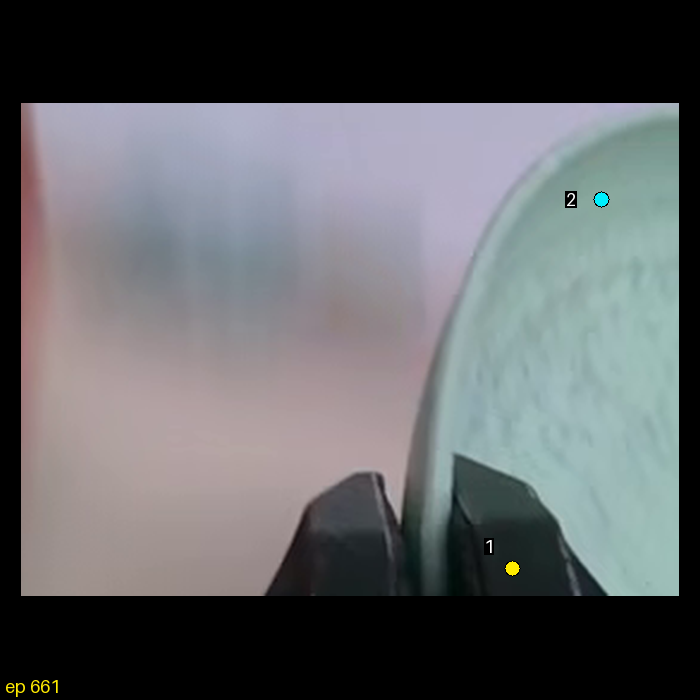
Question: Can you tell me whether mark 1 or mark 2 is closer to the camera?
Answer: Between mark 1 and mark 2, the one closer to the camera is mark 1.

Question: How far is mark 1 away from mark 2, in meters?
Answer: The 3D distance between mark 1 and mark 2 comes to 0.088 m.

